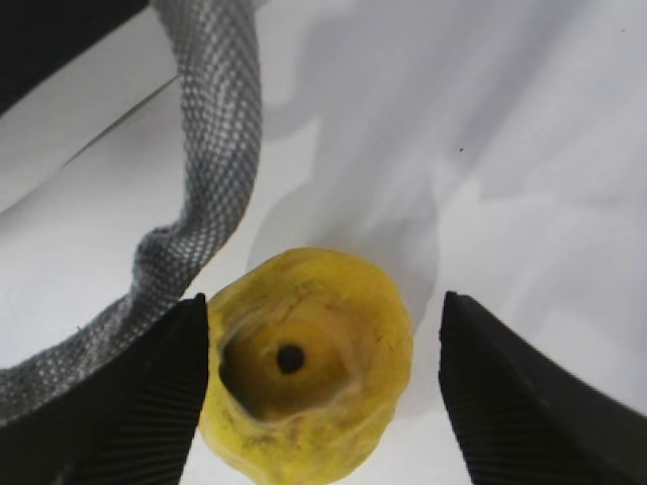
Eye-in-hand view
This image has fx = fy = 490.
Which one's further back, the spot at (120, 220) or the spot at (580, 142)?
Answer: That's the spot at (120, 220).
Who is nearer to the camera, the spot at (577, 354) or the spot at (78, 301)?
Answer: The spot at (577, 354), I think.
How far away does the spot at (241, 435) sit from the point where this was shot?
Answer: Estimated at 133 mm.
